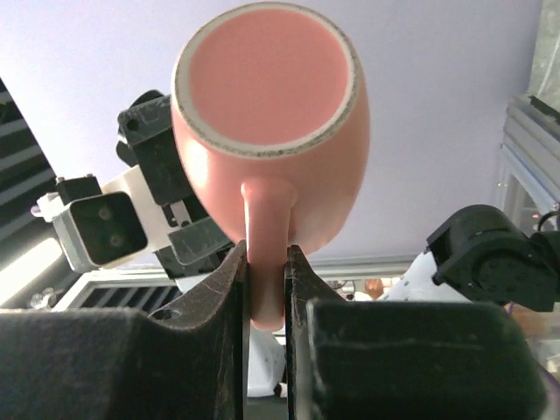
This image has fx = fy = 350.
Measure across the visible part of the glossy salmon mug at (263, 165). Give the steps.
True span ≈ 6.4 cm
Opposite edges: (196, 193), (369, 124)
Span in pixels = sqrt((369 - 196)^2 + (193 - 124)^2) = 186 px
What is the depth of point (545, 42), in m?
0.40
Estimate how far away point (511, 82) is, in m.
0.49
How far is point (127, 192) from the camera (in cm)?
22.9
